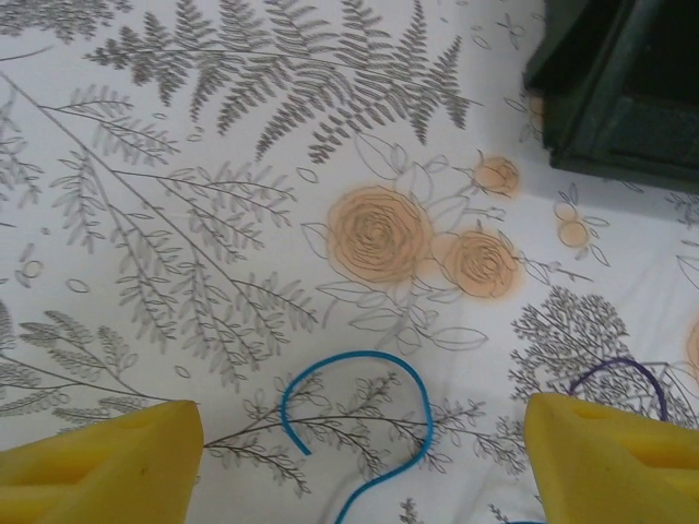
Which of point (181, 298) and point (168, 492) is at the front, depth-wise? point (168, 492)
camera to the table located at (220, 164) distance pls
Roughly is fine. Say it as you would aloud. one hundred sixty-four millimetres
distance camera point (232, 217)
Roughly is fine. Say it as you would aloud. one hundred fifty-eight millimetres
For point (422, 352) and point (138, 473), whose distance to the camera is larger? point (422, 352)
